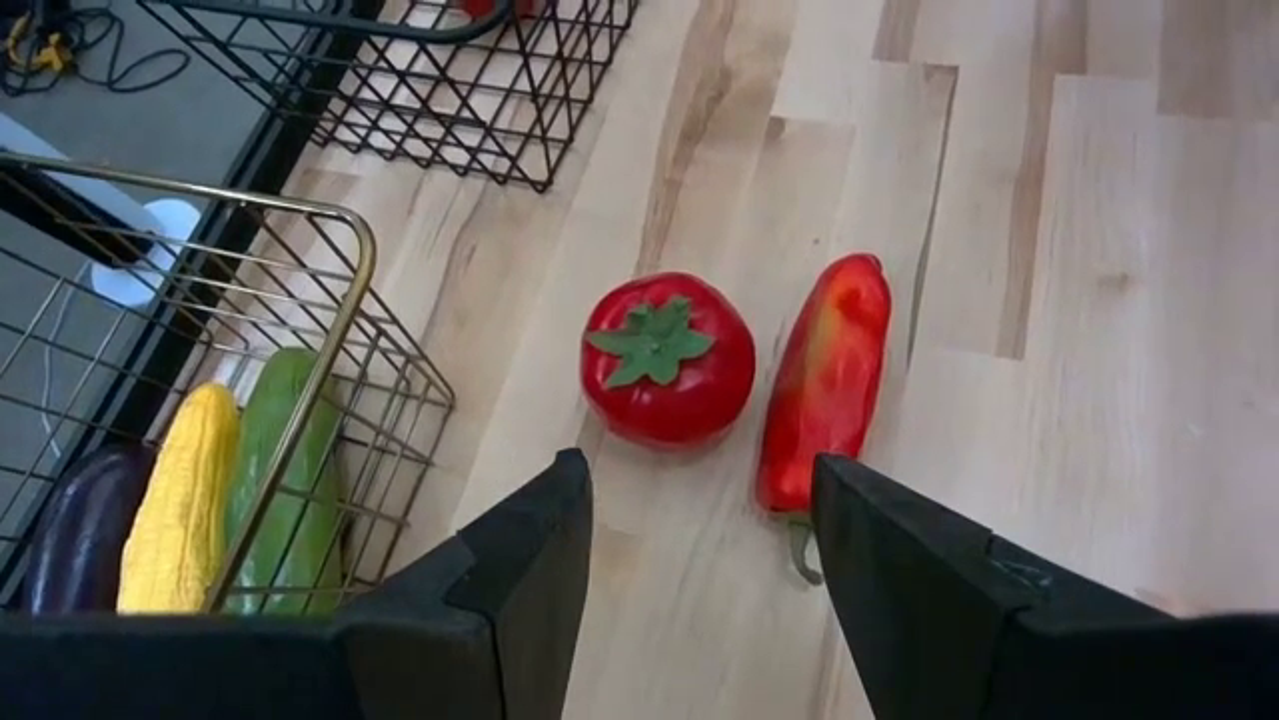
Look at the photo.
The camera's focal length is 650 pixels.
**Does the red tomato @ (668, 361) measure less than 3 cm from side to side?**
no

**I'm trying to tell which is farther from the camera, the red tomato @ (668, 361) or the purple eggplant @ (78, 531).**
purple eggplant

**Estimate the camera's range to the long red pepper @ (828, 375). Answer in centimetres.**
24.5

